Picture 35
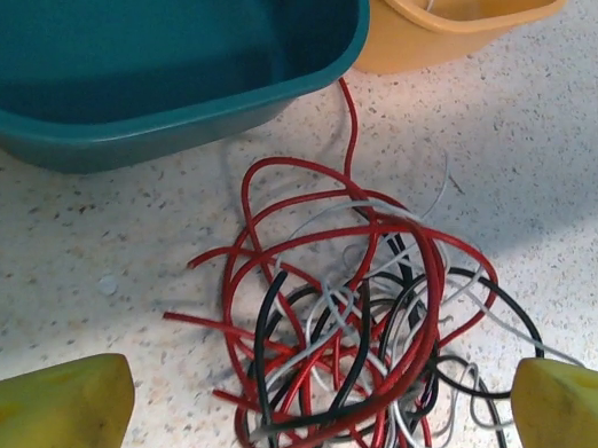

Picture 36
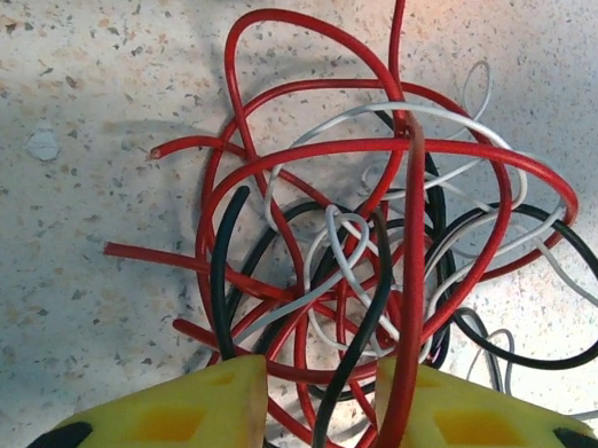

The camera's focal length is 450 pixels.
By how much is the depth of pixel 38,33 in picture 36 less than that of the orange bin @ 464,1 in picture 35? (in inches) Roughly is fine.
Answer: 7 inches
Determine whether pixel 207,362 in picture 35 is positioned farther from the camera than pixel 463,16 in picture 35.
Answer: No
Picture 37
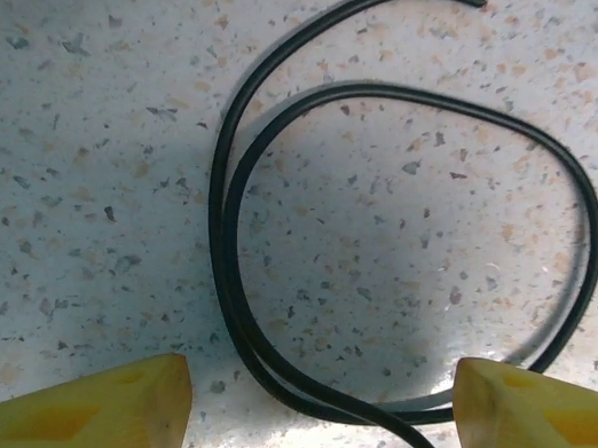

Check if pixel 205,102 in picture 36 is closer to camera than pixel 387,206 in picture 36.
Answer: Yes
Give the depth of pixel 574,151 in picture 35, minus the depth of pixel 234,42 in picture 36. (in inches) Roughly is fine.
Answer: 7 inches
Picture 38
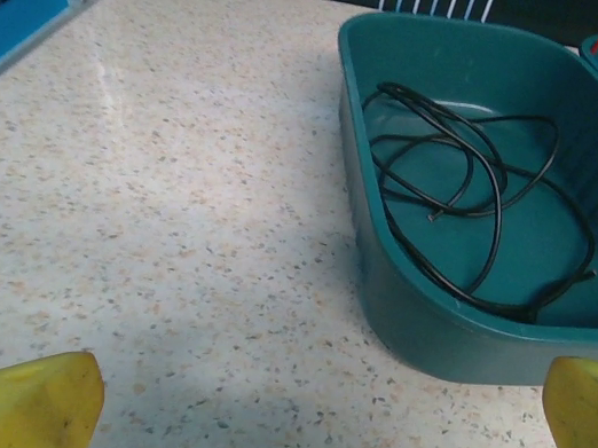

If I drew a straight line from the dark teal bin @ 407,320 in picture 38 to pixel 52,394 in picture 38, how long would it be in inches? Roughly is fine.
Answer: About 5 inches
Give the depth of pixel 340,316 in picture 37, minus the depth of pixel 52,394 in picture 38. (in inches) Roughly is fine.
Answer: 1 inch
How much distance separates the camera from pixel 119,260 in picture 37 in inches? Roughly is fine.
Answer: About 4 inches
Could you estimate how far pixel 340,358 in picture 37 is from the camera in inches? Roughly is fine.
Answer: About 4 inches
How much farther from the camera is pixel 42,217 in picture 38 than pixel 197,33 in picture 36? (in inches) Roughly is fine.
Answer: 3 inches
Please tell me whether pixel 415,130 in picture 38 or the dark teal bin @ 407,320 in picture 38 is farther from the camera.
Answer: Pixel 415,130 in picture 38
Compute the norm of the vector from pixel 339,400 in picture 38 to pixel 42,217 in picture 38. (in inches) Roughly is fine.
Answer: About 7 inches
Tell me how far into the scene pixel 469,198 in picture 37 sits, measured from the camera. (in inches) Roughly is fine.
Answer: About 4 inches
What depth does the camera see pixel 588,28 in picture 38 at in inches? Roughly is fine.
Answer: About 18 inches
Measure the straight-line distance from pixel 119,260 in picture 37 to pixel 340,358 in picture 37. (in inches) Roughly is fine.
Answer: About 2 inches
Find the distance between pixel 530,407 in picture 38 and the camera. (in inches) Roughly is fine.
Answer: About 7 inches
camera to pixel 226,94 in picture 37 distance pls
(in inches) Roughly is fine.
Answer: About 4 inches
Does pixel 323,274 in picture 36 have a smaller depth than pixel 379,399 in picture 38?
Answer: Yes
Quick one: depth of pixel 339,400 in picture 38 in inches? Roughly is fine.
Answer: About 7 inches
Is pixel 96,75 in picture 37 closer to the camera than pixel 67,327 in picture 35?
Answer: Yes
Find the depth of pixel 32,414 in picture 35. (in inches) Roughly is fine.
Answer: About 3 inches
